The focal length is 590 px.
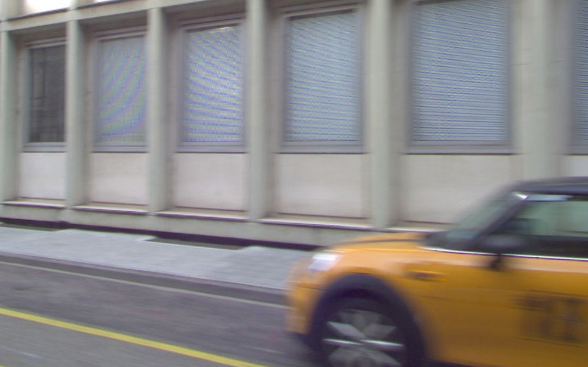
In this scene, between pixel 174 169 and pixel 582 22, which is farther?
pixel 174 169

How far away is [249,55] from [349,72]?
5.43ft

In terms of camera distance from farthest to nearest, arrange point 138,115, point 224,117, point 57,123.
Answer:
1. point 57,123
2. point 138,115
3. point 224,117

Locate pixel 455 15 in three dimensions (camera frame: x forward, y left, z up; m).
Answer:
(8.40, -2.19, 2.24)

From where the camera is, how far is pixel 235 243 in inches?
378

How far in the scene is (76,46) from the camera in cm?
1060

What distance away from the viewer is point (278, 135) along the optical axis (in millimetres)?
9456

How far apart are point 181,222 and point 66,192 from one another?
9.90 ft

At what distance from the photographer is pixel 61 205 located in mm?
10771

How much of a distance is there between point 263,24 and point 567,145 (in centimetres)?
447

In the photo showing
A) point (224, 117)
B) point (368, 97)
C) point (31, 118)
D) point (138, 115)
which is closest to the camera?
point (368, 97)

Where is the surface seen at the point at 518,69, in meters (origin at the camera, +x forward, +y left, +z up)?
(8.14, -2.88, 1.45)

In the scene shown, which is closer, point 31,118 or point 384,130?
point 384,130

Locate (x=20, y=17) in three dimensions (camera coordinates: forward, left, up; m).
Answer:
(11.10, 5.57, 3.26)

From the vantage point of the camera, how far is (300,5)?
9237mm

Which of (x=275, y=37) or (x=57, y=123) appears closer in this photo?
(x=275, y=37)

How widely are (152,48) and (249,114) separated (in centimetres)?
218

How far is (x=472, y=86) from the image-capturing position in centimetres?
837

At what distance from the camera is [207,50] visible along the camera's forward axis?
9.91 m

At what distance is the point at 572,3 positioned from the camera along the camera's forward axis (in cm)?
786

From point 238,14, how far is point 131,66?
235 cm

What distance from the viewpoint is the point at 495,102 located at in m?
8.27

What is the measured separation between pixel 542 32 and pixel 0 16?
10.3 metres
